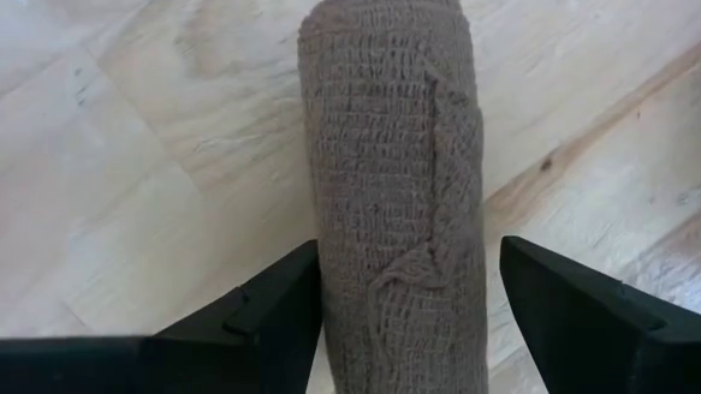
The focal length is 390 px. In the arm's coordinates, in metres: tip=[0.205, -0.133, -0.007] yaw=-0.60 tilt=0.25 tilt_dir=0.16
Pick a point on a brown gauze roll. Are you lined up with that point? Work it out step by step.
Brown gauze roll: pixel (393, 166)
Going straight down, the gripper lands at: (414, 248)
Error right in the picture ~ -0.012 m
Error up in the picture ~ 0.026 m
Picture right, in the arm's axes = (cos(yaw), sin(yaw)) = (cos(-0.60), sin(-0.60)) = (0.825, -0.565)
Picture up, in the arm's axes = (-sin(yaw), cos(yaw)) = (0.565, 0.825)
Move = error right * picture right + error up * picture up = -0.012 * (0.825, -0.565) + 0.026 * (0.565, 0.825) = (0.005, 0.028) m
Target = tip + move = (0.205, -0.133) + (0.005, 0.028) = (0.210, -0.105) m
Distance to move = sqrt(0.005**2 + 0.028**2) = 0.028 m
Lined up (within 0.02 m)? 0.028 >= 0.02, so no
